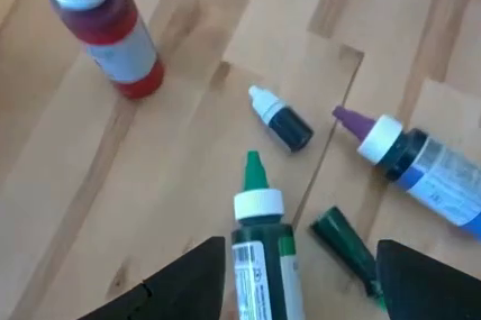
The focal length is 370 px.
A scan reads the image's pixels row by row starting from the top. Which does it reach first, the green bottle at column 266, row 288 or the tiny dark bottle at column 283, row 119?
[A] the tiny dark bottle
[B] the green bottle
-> A
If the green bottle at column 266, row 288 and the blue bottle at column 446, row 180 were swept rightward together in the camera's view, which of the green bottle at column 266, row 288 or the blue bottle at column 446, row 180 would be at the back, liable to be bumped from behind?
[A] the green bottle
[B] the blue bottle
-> A
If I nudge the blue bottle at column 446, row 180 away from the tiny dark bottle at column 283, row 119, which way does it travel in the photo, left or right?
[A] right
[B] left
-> A
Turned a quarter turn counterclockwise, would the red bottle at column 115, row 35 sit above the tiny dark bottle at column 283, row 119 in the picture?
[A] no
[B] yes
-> A
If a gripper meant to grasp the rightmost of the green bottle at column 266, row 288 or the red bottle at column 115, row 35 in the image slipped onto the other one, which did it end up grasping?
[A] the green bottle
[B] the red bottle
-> B
